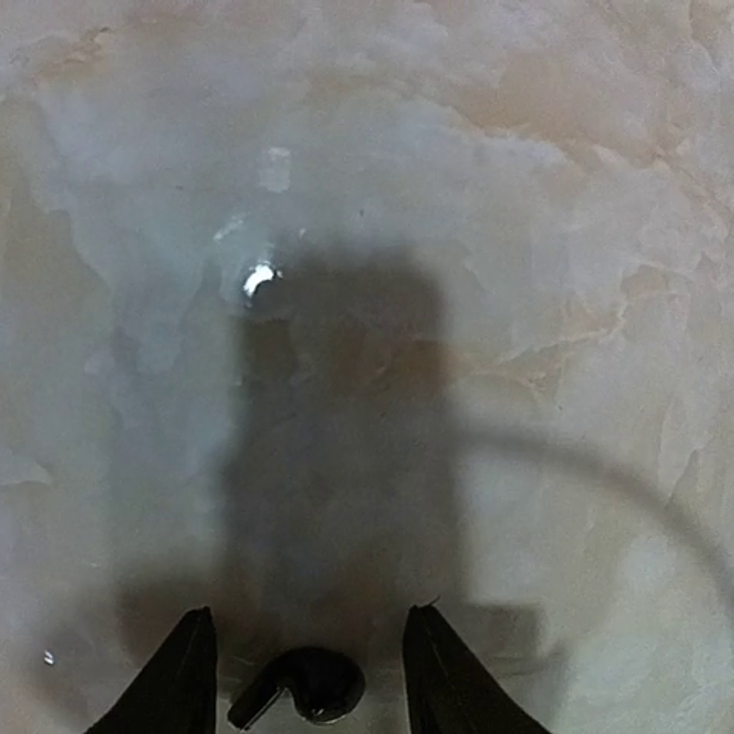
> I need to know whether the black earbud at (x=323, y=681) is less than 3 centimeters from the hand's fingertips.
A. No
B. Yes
B
